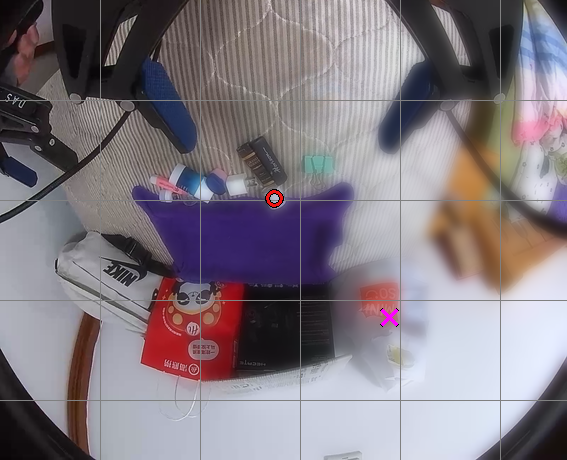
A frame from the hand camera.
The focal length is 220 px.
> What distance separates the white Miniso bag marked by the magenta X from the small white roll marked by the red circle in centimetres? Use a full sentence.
The distance separating the white Miniso bag marked by the magenta X and the small white roll marked by the red circle is roughly 32.8 cm.
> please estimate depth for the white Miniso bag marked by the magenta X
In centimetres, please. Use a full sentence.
Seen from the camera, the white Miniso bag marked by the magenta X lies at a depth of 37.0 cm.
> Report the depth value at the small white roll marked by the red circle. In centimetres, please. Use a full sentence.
The camera is separated from the small white roll marked by the red circle by 32.9 cm.
